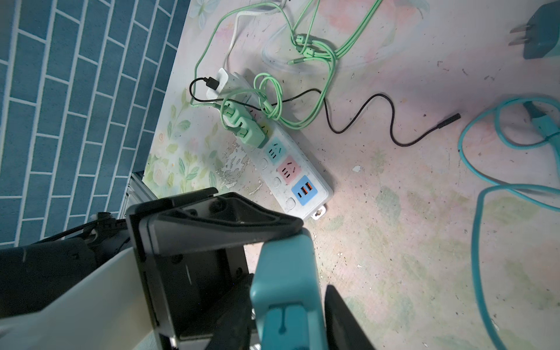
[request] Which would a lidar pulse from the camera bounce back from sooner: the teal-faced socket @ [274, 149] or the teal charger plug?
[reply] the teal charger plug
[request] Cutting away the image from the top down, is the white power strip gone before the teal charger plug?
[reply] yes
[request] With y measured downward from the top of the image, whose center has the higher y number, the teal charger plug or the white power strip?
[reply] the teal charger plug
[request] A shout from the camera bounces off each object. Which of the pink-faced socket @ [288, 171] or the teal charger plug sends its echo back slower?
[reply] the pink-faced socket
